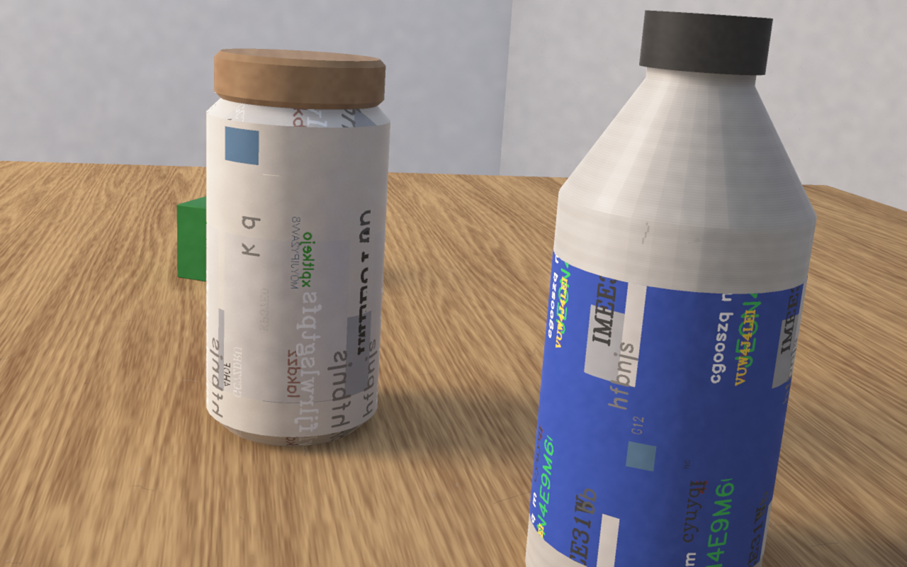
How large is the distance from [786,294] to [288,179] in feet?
0.510

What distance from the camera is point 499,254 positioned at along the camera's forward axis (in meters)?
0.638

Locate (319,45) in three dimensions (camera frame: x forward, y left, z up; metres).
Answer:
(3.355, 0.440, 0.778)

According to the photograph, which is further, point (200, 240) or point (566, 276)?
point (200, 240)

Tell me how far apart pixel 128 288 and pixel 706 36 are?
36.4cm

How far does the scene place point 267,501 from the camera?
30.9 cm

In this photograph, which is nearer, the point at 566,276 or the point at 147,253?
the point at 566,276

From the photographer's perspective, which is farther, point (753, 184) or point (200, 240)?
point (200, 240)

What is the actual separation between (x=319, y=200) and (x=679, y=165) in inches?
5.10

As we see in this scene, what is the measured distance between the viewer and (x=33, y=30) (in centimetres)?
270.4

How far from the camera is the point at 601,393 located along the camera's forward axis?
0.244 m

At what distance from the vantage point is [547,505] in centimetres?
26.4

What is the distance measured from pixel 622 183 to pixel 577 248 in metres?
0.019

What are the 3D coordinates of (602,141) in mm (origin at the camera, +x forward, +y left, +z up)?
(250, -36, 35)

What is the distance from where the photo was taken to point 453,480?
0.331 metres

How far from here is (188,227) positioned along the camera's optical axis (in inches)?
20.93

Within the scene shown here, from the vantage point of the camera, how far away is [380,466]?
337 mm
